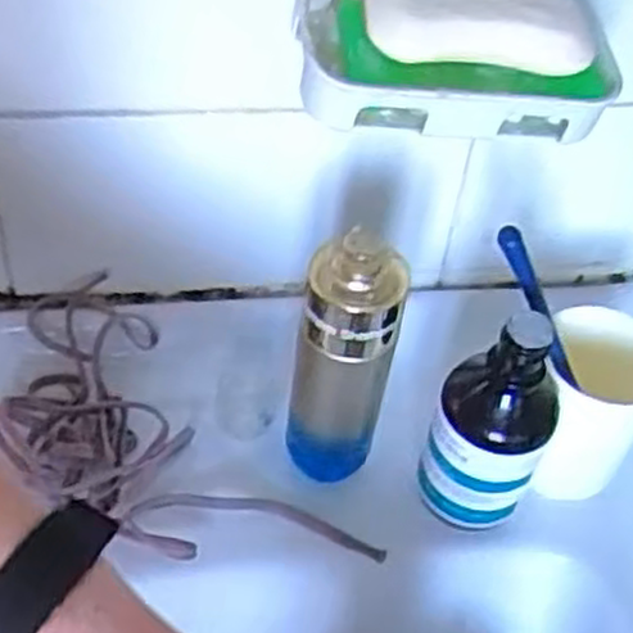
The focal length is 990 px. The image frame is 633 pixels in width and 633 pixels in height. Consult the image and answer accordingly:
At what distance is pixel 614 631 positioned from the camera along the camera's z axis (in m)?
0.495

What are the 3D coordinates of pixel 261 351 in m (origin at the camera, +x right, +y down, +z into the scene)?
(-0.032, 0.020, 0.566)

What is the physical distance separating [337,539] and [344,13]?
0.266 m

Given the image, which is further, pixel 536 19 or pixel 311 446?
pixel 311 446

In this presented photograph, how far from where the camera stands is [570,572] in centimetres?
51.4

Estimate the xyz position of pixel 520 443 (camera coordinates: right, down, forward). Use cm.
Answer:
(9.5, 5.9, 46.2)

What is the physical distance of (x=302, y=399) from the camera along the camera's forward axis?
1.662ft

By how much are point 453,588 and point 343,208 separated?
0.693ft

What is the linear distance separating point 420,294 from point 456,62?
22.5 centimetres

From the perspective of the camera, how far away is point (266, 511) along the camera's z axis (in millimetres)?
520

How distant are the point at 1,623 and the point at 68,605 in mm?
21

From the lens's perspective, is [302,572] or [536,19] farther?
[302,572]

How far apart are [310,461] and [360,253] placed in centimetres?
13.7

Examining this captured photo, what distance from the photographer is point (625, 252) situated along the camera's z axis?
0.585 meters

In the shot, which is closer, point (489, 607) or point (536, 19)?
point (536, 19)

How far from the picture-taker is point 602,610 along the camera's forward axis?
50.4 centimetres

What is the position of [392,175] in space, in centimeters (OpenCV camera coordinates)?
(4.0, -7.4, 52.0)

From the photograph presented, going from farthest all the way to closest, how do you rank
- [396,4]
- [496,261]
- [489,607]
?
[496,261]
[489,607]
[396,4]

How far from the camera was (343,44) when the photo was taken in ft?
1.313

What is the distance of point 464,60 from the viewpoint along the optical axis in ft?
1.272

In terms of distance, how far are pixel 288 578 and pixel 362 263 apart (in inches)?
7.04

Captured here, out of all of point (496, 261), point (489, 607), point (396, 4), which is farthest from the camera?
point (496, 261)

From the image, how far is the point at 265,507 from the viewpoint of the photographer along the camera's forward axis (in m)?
0.520
